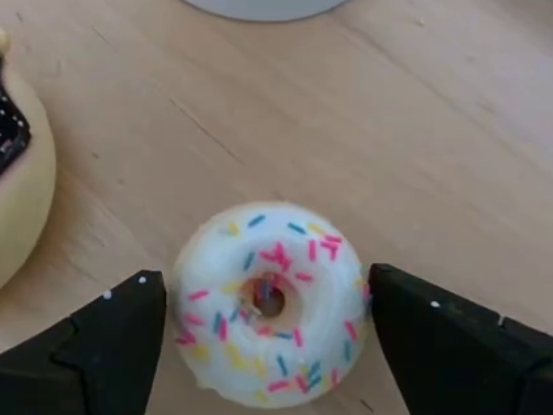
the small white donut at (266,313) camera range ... 9.8 cm
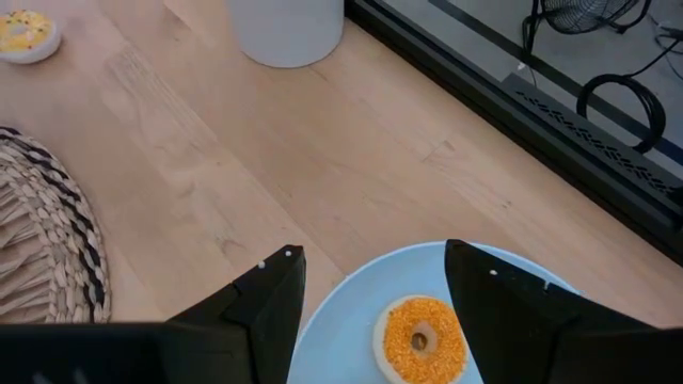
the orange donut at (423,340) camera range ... 17.5 cm
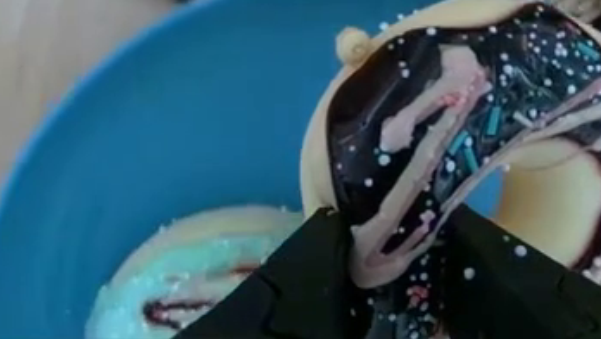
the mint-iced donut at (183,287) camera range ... 14.9 cm
